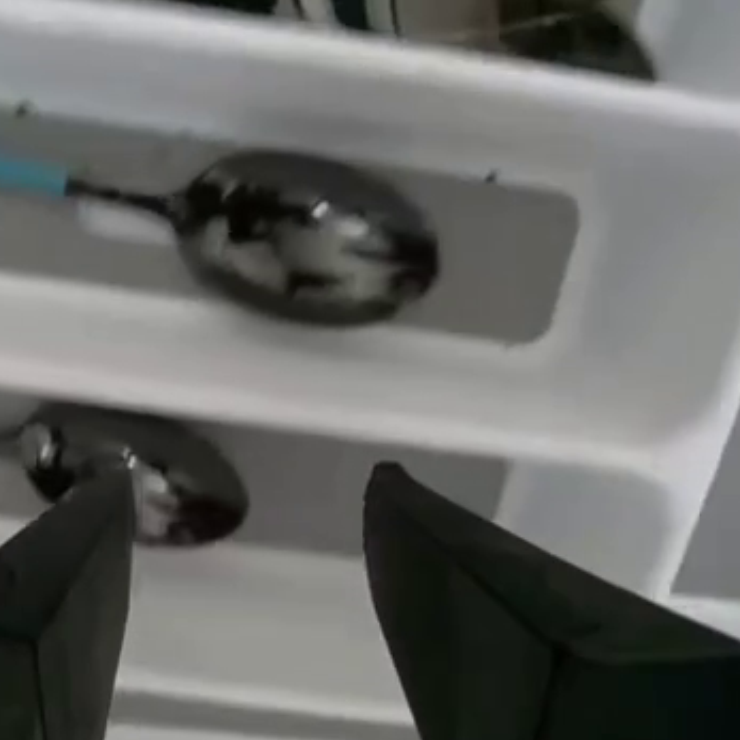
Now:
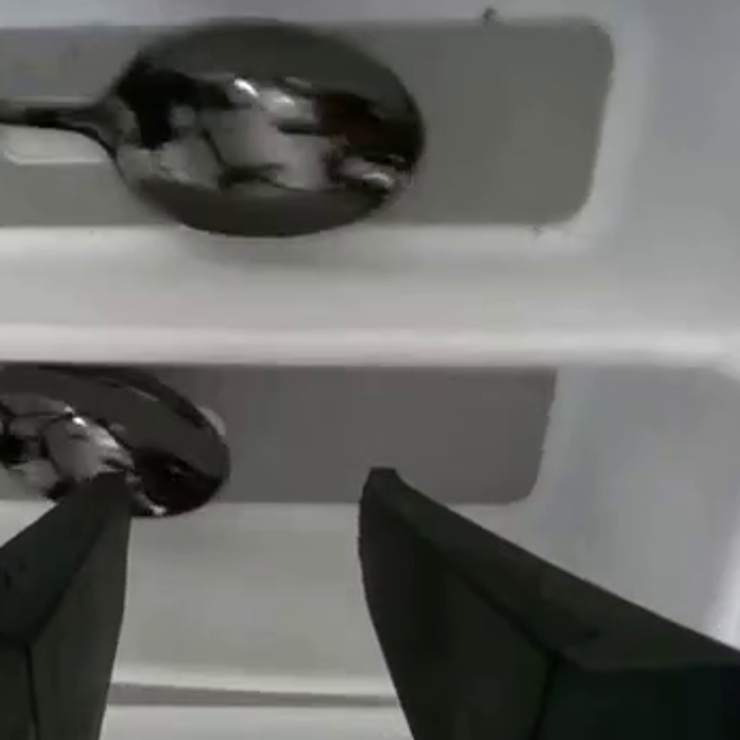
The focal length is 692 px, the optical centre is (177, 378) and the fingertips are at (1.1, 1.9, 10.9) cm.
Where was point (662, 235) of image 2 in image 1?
[604, 366]
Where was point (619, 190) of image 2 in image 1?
[574, 326]
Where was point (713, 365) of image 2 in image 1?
[632, 472]
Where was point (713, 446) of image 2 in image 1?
[627, 537]
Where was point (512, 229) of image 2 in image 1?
[489, 343]
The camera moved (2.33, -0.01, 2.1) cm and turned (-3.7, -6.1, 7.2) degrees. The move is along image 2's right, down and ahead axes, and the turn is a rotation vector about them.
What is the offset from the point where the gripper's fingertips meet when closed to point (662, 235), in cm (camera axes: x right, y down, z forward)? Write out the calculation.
Match in image 1: (604, 366)
Lens distortion: small
Without the rotation = (604, 366) rotated by (3.7, 6.1, -7.2) degrees = (708, 256)
Shift in x = 708 - 662 = 46 px
Pixels from centre = 708 - 177 = 531 px
Depth = (focal length × move right - pixels from centre × move ahead) / shift = (692 × 2.33 - 531 × 2.1) / 46 = (1612.36 - 1115.1) / 46 = 497.26 / 46 = 10.8 cm
Right of the camera = (x - centre x) × depth / focal length = (662 - 177) × 10.8 / 692 = 7.6 cm
Down from the camera = (y - centre y) × depth / focal length = (235 - 378) × 10.8 / 692 = -2.2 cm
From the fingertips = (right, down, depth) - fingertips = (7.6, -2.2, 10.8) - (1.1, 1.9, 10.9) = (6.5, -4.1, -0.1) cm
Between the fingers? no
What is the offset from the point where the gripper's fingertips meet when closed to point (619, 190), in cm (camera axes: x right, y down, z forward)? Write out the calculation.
Match in image 1: (574, 326)
Lens distortion: small
Without the rotation = (574, 326) rotated by (3.7, 6.1, -7.2) degrees = (669, 217)
Shift in x = 669 - 619 = 50 px
Pixels from centre = 669 - 177 = 492 px
Depth = (focal length × move right - pixels from centre × move ahead) / shift = (692 × 2.33 - 492 × 2.1) / 50 = (1612.36 - 1033.2) / 50 = 579.16 / 50 = 11.6 cm
Right of the camera = (x - centre x) × depth / focal length = (619 - 177) × 11.6 / 692 = 7.4 cm
Down from the camera = (y - centre y) × depth / focal length = (190 - 378) × 11.6 / 692 = -3.2 cm
From the fingertips = (right, down, depth) - fingertips = (7.4, -3.2, 11.6) - (1.1, 1.9, 10.9) = (6.3, -5.1, 0.7) cm
Between the fingers? no
